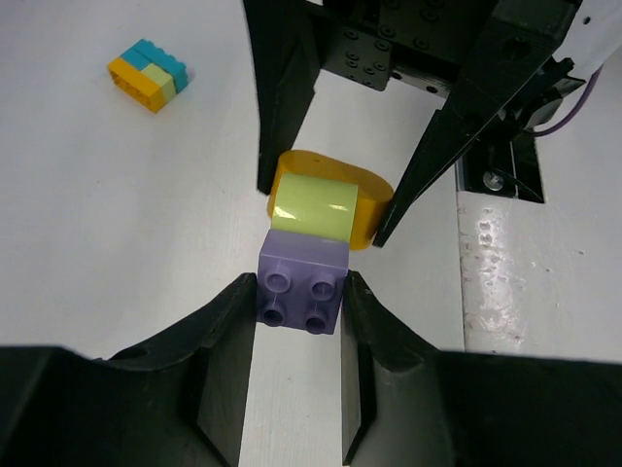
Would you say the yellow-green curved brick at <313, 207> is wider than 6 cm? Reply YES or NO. NO
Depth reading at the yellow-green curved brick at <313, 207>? 14.6 cm
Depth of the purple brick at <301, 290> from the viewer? 13.4 cm
